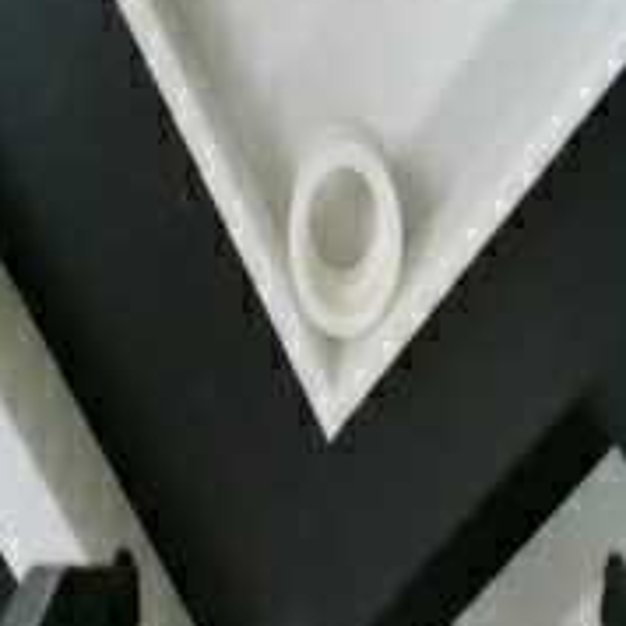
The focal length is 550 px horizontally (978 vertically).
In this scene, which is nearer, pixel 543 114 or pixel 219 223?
pixel 543 114

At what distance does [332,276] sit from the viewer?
18.0 cm

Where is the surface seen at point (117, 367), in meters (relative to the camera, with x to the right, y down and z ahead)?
(-0.067, 0.011, 0.195)

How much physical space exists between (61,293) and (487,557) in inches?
6.32

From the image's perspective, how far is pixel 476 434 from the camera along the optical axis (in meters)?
0.199

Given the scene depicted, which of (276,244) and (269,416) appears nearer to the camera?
(276,244)

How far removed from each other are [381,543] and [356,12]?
10.7 centimetres

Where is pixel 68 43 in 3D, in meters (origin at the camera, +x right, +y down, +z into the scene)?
(-0.076, -0.047, 0.176)

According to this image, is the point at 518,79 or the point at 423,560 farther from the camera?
the point at 423,560

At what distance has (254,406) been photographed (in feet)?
0.647

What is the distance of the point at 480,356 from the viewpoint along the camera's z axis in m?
0.194

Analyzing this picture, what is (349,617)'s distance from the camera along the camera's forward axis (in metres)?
0.212

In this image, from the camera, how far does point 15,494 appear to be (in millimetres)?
172

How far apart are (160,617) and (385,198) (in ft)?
0.362

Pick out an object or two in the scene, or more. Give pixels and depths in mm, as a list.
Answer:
- round socket (349,230): 186 mm

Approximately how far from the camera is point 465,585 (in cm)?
21.0

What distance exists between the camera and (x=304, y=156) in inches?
7.01

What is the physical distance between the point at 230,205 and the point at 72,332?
0.237 ft
